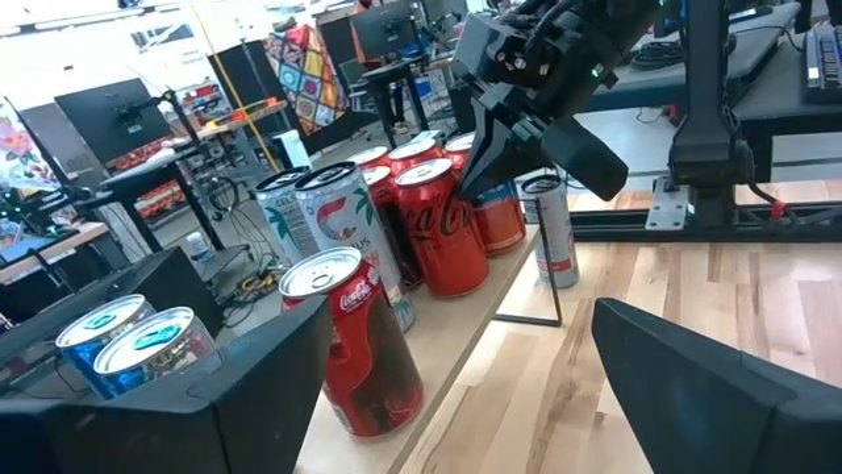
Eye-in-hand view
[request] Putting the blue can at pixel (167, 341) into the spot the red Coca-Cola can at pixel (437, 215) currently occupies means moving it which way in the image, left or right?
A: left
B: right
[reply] B
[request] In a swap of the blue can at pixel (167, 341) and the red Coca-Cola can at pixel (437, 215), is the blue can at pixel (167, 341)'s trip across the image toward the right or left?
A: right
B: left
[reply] A
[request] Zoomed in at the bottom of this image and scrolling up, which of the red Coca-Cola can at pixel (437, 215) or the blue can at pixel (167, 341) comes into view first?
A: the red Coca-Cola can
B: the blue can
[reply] B
